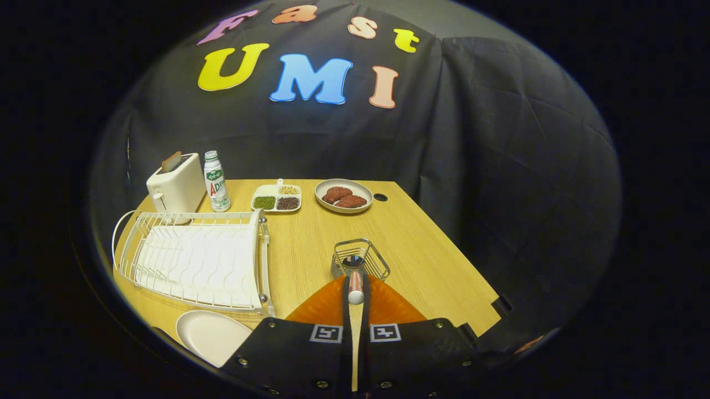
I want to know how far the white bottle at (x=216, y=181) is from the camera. 361 millimeters.
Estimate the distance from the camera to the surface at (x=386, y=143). 954 millimeters.
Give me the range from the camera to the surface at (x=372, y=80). 721 millimeters.
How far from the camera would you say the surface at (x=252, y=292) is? 176 millimeters.
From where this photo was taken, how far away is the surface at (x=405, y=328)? 64 millimeters.
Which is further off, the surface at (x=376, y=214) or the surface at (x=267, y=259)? The surface at (x=376, y=214).
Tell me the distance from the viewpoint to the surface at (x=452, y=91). 756 millimeters.
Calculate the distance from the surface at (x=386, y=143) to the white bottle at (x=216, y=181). 855 millimeters.
